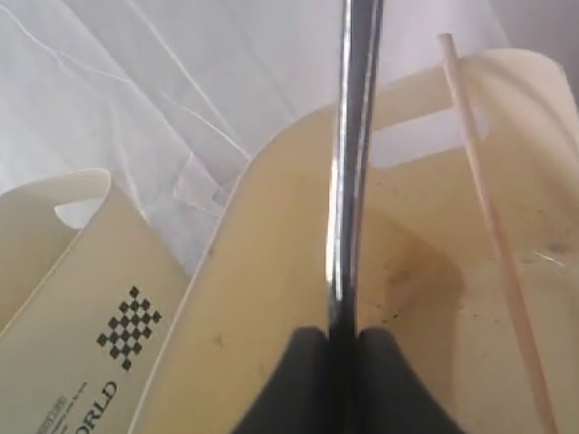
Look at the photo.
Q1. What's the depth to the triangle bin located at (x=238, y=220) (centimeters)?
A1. I'd estimate 33.5 cm.

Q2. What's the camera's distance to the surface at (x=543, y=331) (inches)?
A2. The depth is 14.3 in.

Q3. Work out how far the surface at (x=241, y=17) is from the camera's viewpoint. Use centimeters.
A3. Close to 42.3 cm.

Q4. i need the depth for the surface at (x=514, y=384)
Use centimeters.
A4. Its depth is about 34.5 cm.

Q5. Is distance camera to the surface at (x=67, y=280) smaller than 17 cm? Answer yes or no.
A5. No

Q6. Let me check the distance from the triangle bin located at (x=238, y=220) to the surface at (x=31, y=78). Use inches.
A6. Somewhere around 11.0 in.

